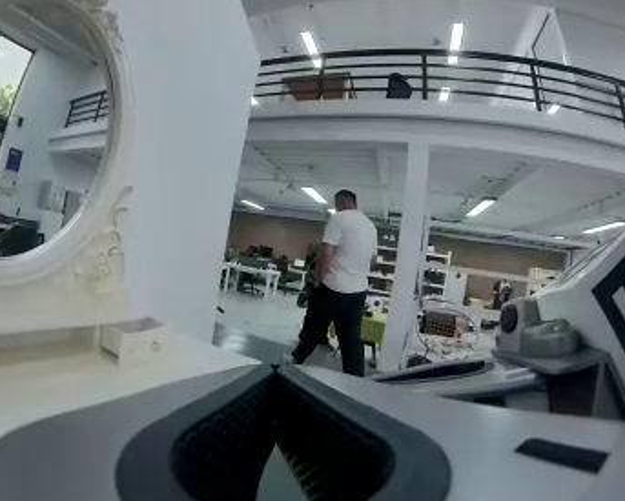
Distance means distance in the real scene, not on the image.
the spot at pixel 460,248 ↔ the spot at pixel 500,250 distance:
3.0ft
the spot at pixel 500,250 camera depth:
18.4ft
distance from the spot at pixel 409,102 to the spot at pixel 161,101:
9.3ft
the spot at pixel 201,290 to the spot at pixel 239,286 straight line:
16.7ft
